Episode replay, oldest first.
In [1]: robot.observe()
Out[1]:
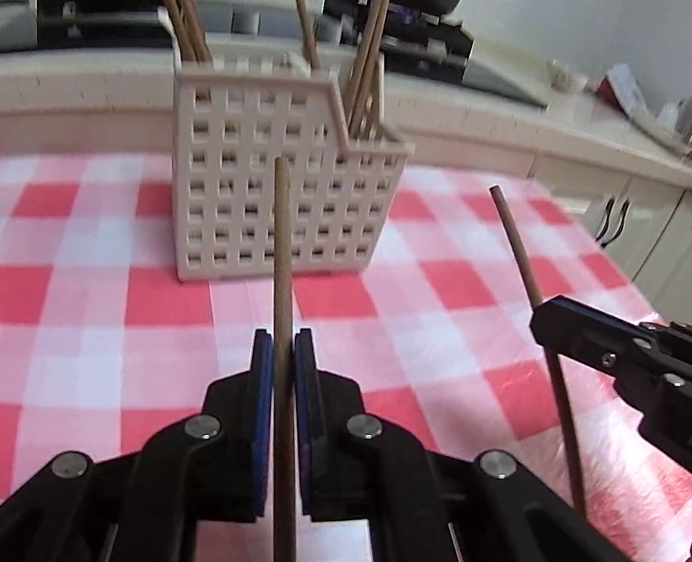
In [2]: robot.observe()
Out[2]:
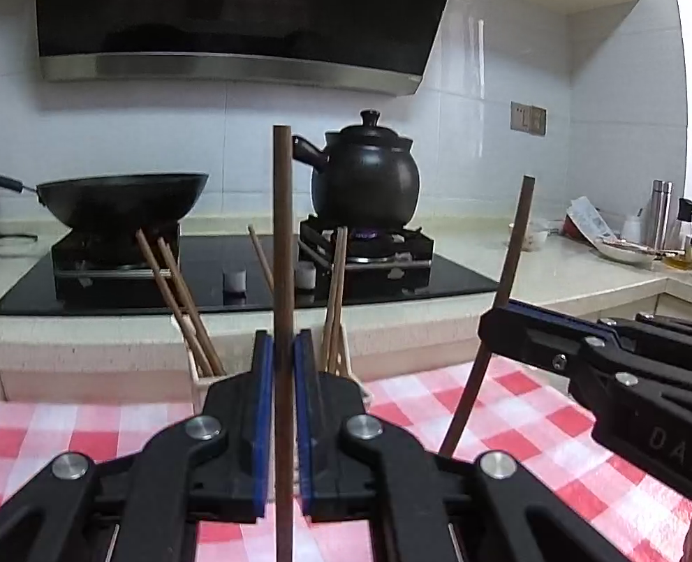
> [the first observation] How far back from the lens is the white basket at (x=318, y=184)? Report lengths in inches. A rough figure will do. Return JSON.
{"result_in": 10}
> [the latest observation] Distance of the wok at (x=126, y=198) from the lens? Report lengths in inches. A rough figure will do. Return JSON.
{"result_in": 22}
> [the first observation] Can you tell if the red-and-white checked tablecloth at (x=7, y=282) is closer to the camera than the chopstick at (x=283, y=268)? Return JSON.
{"result": false}
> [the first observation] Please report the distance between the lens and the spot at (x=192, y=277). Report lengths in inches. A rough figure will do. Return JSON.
{"result_in": 11}
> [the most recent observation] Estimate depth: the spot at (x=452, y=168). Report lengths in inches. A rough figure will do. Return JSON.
{"result_in": 48}
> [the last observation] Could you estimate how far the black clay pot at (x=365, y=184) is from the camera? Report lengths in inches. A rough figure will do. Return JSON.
{"result_in": 29}
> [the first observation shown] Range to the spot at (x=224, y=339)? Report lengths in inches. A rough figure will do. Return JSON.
{"result_in": 10}
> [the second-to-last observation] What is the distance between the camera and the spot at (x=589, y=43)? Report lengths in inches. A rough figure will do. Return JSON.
{"result_in": 43}
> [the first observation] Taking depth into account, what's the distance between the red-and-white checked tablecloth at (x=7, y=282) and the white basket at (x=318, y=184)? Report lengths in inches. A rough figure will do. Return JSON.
{"result_in": 9}
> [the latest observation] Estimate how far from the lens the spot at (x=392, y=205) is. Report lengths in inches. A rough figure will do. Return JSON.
{"result_in": 30}
